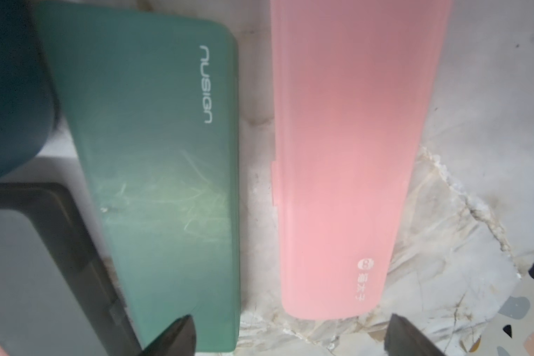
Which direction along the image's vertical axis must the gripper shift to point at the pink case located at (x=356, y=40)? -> Up.
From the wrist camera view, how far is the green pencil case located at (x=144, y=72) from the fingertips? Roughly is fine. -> 112 mm.
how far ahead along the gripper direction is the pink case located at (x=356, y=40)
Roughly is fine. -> 53 mm.
